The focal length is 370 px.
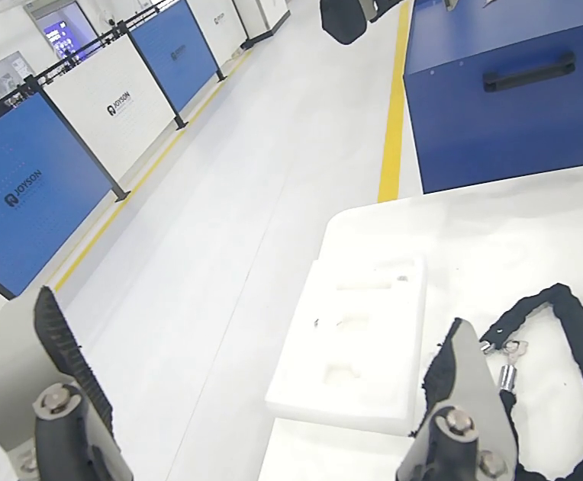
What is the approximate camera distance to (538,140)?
0.759m

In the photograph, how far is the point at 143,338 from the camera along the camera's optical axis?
1.761 m

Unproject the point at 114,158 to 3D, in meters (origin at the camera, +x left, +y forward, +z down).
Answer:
(1.744, 3.612, -0.809)

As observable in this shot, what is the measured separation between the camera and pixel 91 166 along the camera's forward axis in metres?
3.335

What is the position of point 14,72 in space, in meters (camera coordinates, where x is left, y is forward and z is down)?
(3.993, 5.230, -2.473)

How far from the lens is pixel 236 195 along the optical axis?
8.434 feet

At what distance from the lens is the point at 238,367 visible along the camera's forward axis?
1.395 meters

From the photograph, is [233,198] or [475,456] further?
[233,198]

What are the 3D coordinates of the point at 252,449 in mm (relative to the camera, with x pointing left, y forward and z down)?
(125, 1100, 680)

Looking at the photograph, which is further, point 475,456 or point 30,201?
point 30,201

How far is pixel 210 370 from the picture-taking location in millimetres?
1436

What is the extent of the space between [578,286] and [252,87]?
4.539 meters

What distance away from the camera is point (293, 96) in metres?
3.667

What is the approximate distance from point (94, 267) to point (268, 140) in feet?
5.566

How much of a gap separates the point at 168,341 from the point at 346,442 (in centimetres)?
140.2

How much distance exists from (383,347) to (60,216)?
3230mm

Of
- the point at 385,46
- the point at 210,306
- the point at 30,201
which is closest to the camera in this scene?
the point at 210,306

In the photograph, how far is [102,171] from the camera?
3440 millimetres

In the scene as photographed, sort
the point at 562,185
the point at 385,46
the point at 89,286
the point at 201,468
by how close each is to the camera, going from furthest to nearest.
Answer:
1. the point at 385,46
2. the point at 89,286
3. the point at 201,468
4. the point at 562,185

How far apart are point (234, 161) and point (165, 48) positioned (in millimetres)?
2433

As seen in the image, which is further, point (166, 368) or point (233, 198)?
point (233, 198)

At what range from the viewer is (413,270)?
60.8 centimetres

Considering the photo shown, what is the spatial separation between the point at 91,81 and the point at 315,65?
7.311 ft
